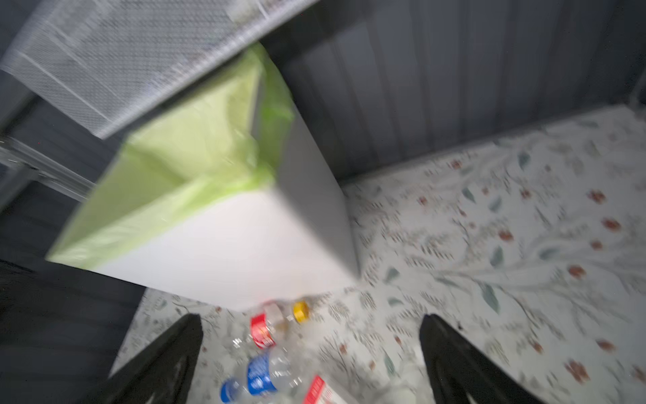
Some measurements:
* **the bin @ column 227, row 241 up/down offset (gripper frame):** 6.4 centimeters down
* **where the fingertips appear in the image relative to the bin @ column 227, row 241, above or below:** below
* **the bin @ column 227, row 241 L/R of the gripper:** left
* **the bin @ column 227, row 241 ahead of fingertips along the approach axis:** 13.8 centimeters
